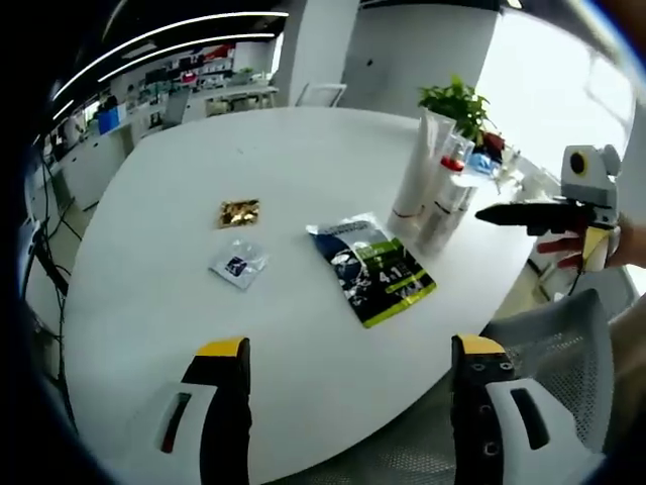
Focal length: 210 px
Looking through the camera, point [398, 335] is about 8 inches away.
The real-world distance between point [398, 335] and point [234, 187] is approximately 14 inches.
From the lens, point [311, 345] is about 7 inches away.
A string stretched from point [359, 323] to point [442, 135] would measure 10 inches.
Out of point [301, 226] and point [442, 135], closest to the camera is point [442, 135].
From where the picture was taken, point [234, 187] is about 13 inches away.
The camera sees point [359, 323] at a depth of 8 inches.
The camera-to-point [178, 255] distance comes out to 9 inches.
